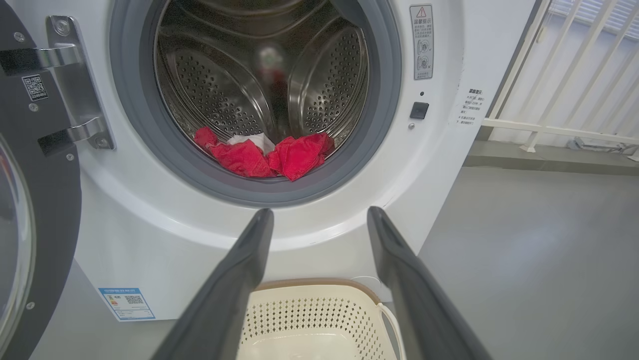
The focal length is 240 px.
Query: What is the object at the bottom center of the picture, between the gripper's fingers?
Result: It is a cream-colored plastic basket with small holes.
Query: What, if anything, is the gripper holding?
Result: Nothing
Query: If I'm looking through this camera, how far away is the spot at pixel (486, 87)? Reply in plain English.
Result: The camera is 0.313 meters from the spot at pixel (486, 87).
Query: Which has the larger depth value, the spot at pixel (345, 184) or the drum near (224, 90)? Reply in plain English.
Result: The drum near (224, 90), I'd say.
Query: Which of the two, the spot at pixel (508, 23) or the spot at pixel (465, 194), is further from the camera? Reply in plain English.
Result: That would be the spot at pixel (465, 194).
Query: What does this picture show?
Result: A gripper is in front of an open white front-loading washing machine with red and white fabric inside, and a cream-colored basket sits below it.
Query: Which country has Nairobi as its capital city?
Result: Kenya
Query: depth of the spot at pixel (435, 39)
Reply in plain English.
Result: Depth: 0.286 meters.
